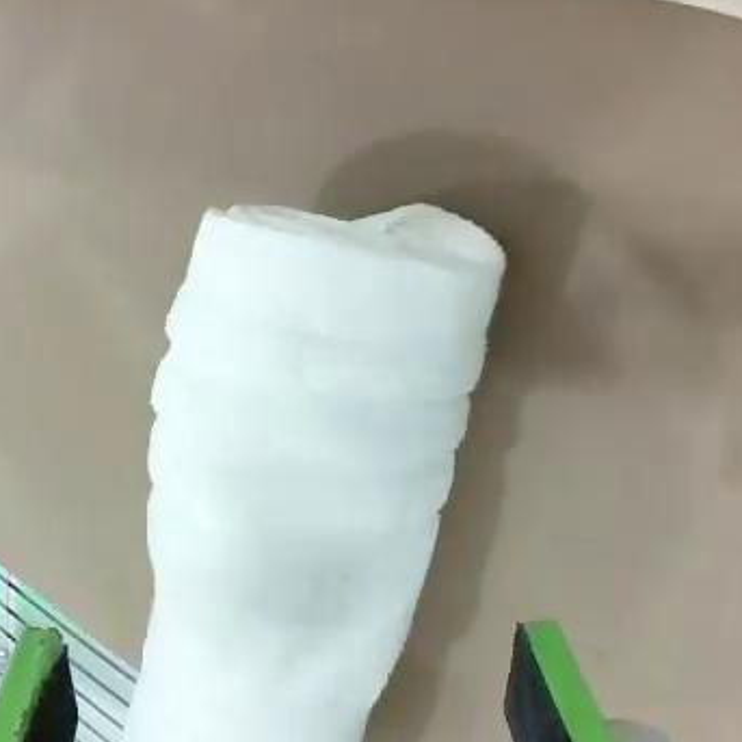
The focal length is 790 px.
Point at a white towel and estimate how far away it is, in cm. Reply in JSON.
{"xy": [319, 371], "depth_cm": 18.7}
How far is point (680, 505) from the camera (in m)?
0.204
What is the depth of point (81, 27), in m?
0.299
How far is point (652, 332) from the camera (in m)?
0.200
